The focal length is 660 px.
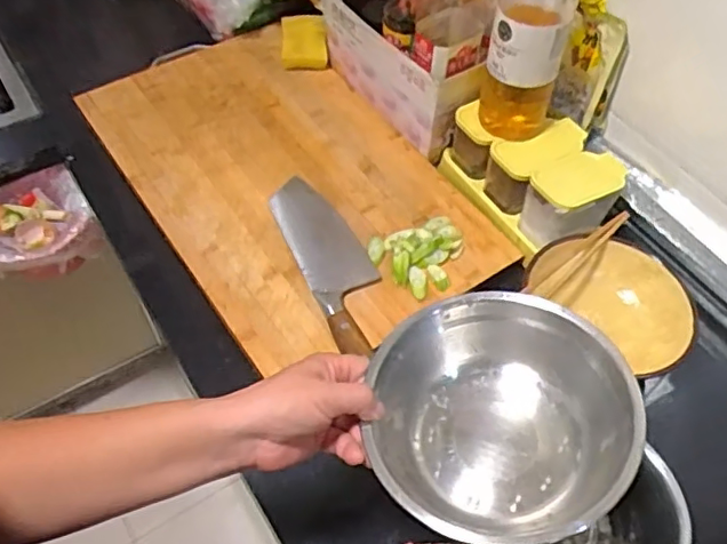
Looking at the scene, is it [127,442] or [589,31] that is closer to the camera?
[127,442]

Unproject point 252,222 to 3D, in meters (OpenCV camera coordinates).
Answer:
(-0.134, -0.060, 0.801)

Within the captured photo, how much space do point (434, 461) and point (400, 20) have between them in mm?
543

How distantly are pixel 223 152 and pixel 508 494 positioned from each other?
0.574 metres

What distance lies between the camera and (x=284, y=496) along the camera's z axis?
2.062ft

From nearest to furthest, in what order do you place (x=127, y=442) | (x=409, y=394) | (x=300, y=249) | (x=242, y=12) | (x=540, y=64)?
(x=127, y=442) < (x=409, y=394) < (x=540, y=64) < (x=300, y=249) < (x=242, y=12)

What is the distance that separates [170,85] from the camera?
3.149ft

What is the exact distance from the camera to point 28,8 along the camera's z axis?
4.004 feet

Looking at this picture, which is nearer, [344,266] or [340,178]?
[344,266]

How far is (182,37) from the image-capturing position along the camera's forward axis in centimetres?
109.7

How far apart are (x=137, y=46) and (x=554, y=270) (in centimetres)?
83.5

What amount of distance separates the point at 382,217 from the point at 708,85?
444mm

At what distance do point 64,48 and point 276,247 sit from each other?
0.746 metres

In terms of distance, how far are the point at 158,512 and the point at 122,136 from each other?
79.2cm

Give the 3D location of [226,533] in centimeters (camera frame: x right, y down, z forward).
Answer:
(-26.9, 51.5, 130.9)

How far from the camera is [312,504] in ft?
2.061

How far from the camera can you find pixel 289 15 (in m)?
0.984

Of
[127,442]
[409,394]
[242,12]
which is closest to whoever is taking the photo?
[127,442]

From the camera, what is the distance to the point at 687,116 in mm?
867

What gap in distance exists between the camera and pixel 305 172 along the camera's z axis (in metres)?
0.842

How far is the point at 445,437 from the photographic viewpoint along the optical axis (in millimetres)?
516

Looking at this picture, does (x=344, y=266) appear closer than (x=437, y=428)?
No

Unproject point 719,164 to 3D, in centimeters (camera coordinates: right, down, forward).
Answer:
(46.0, -14.0, 85.8)
